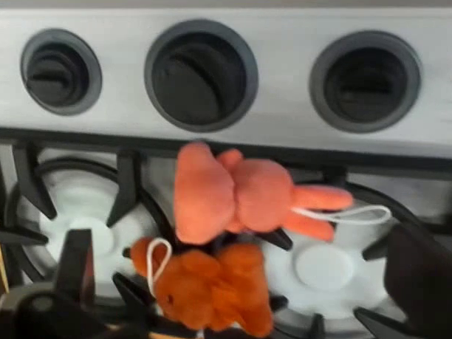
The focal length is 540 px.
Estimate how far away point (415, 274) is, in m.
0.138
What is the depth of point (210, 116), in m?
0.268
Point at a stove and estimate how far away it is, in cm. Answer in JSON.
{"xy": [284, 77], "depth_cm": 26.6}
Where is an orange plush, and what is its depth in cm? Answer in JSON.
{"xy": [210, 291], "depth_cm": 28.3}
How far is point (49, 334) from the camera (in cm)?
10.3
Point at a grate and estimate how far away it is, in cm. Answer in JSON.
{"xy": [126, 191], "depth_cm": 30.5}
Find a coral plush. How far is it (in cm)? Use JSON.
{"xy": [258, 195], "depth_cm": 25.7}
